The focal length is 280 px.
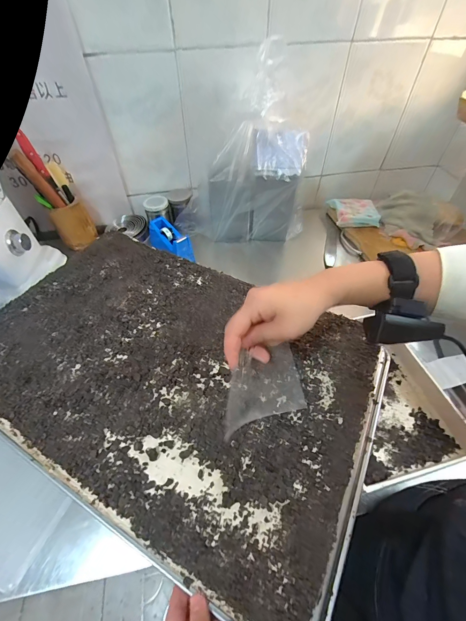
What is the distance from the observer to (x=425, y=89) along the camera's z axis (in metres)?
0.814

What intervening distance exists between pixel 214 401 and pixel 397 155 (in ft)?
3.059

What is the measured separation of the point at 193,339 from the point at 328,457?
220mm

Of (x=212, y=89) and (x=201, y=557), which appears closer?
(x=201, y=557)

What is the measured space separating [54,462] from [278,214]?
68.7cm

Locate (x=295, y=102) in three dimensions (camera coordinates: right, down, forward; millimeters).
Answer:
(158, -522, 697)

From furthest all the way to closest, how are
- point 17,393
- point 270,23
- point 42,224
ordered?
point 42,224
point 270,23
point 17,393

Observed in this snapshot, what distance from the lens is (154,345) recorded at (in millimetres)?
396

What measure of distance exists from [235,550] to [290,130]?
0.717 m

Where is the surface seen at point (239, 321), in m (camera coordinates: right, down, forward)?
(0.007, 0.012, 0.286)

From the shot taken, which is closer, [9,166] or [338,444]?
[338,444]

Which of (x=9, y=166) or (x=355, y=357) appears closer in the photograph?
(x=355, y=357)

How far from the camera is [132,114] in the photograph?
65.4cm

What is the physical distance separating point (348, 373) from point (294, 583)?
218 millimetres

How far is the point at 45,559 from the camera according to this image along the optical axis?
15.04 inches

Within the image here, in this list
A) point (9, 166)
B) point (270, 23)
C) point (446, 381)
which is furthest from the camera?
point (9, 166)

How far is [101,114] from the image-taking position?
63.9cm

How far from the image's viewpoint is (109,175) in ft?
2.430

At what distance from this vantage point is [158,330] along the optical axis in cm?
41.2

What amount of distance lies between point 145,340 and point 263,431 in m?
0.205

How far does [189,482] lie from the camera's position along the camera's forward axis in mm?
290

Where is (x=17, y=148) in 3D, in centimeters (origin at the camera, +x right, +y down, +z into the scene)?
(-46.0, -34.6, 59.4)

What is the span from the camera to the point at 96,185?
0.752 metres
